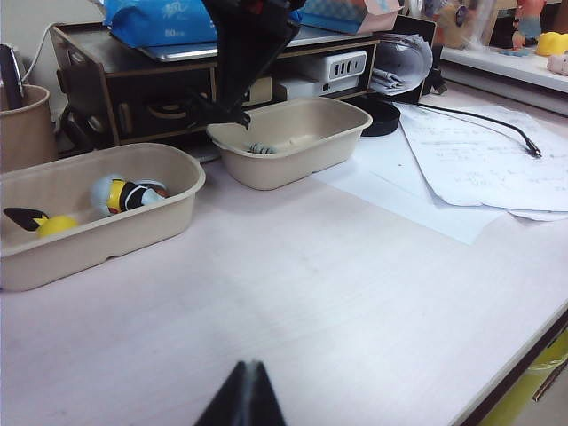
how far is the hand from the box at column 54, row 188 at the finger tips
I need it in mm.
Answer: 330mm.
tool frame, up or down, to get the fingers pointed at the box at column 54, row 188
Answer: Down.
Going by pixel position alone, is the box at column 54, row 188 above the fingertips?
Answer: Yes.
